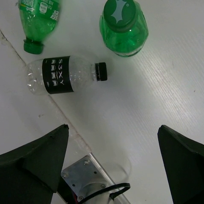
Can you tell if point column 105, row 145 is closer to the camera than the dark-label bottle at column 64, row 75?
no
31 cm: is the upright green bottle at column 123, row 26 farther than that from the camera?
no
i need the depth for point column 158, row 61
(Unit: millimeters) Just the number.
293
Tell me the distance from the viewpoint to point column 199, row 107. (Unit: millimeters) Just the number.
295
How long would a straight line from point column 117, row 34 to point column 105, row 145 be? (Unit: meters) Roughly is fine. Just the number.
0.23
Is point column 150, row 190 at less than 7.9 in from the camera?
no
